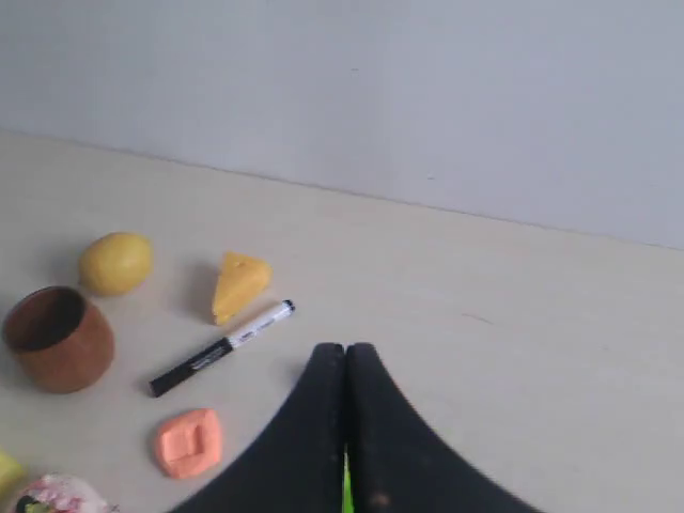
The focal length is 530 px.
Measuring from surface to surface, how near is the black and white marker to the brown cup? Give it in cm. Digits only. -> 4
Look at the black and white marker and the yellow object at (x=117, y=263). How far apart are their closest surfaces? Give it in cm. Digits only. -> 10
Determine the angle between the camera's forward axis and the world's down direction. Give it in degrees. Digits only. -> 40
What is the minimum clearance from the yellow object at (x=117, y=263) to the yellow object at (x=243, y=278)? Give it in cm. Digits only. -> 8
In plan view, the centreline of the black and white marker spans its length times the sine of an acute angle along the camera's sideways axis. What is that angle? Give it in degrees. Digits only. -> 53
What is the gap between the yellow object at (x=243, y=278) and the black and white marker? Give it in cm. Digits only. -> 2
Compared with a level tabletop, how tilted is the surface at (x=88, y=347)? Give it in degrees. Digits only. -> 84
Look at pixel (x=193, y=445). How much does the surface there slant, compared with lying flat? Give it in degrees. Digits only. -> 7
